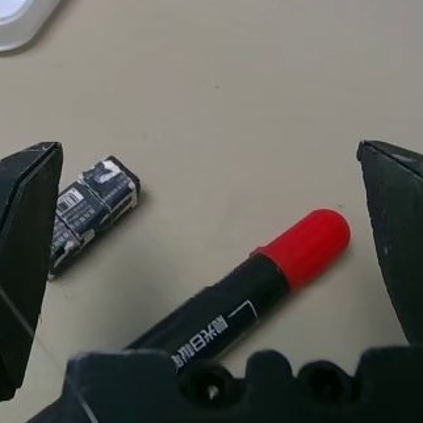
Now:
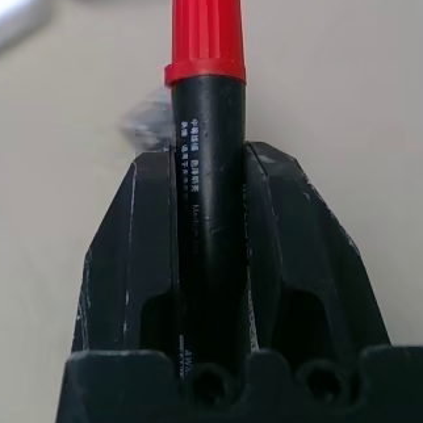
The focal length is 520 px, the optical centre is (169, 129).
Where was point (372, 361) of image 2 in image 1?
on the gripper
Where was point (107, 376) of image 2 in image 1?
on the gripper
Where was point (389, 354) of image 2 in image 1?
on the gripper
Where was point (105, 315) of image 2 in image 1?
on the gripper
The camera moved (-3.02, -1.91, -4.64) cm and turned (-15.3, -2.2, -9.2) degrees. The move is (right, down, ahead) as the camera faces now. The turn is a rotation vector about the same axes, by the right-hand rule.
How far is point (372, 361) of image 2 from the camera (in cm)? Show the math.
In image 1: it moves with the camera, so can't triangulate
Estimated depth ≈ 6.0 cm
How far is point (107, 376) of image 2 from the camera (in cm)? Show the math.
In image 1: it moves with the camera, so can't triangulate
Estimated depth ≈ 6.0 cm
